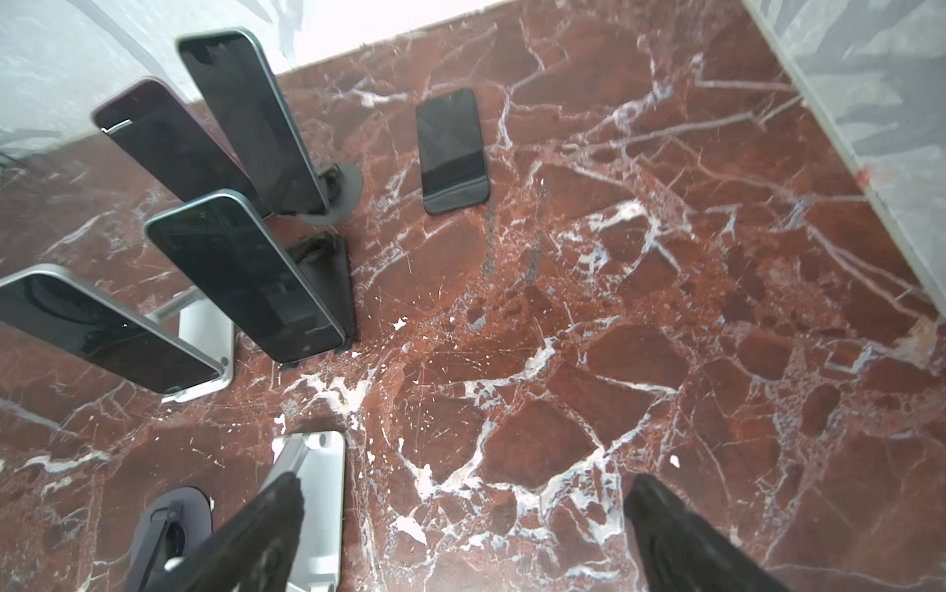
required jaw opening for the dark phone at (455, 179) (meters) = 0.071
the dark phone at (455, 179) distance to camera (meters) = 0.356
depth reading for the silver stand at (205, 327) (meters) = 0.358
